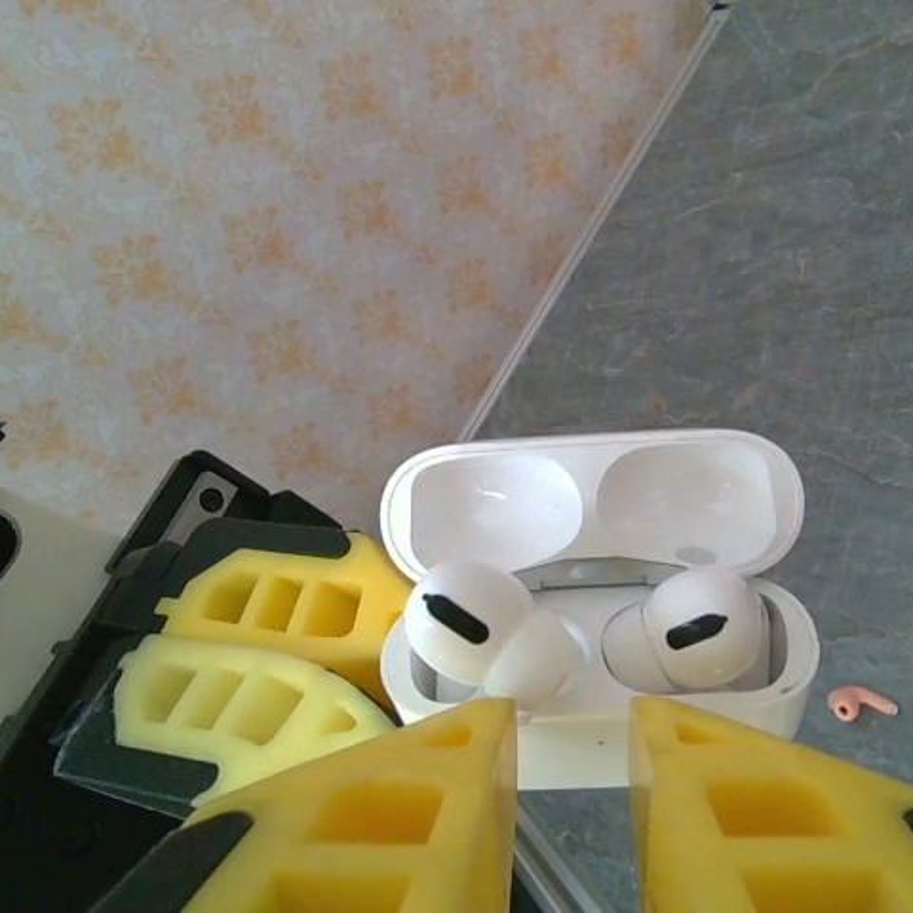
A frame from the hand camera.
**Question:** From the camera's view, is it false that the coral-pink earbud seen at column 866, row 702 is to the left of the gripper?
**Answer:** Yes.

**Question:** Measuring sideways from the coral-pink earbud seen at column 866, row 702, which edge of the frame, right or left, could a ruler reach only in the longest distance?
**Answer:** Left.

